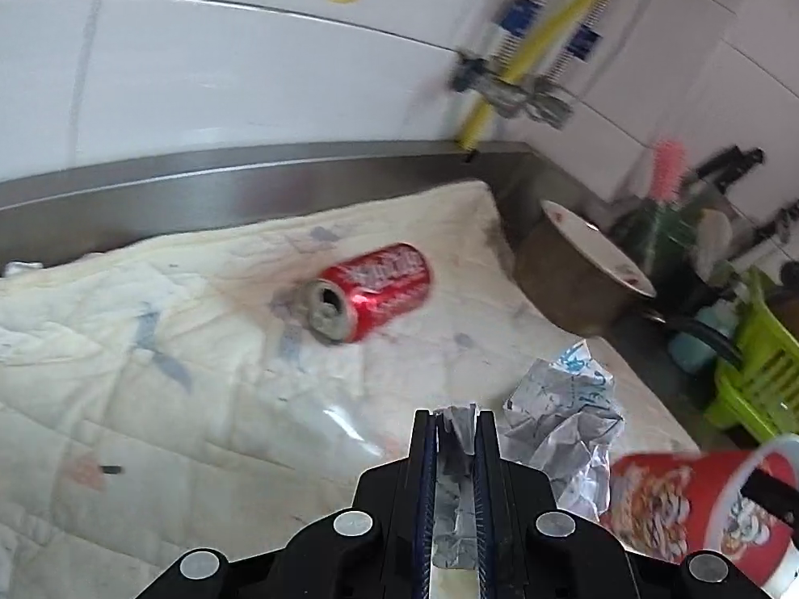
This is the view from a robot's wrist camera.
the red soda can longest visible dimension (cm) = 11.8
the red soda can width (cm) = 5.8
